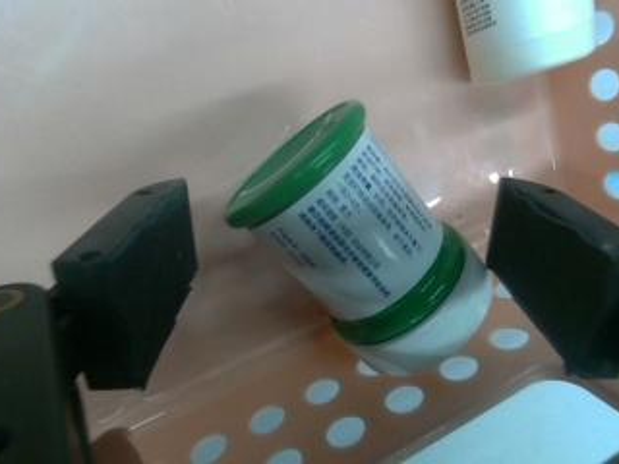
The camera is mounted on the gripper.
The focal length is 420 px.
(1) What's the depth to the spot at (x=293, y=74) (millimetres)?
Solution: 111 mm
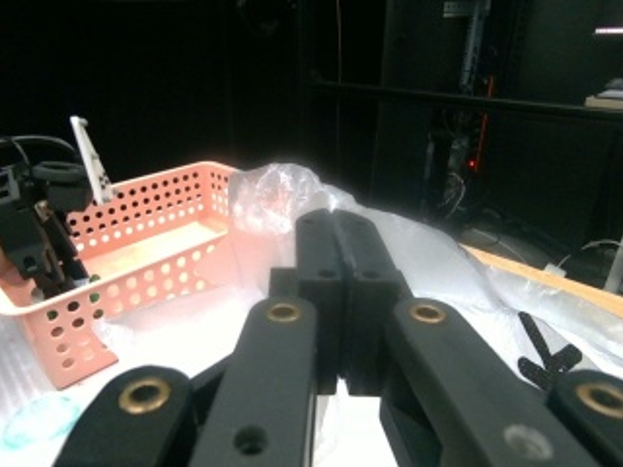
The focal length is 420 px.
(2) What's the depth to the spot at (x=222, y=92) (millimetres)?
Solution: 1433 mm
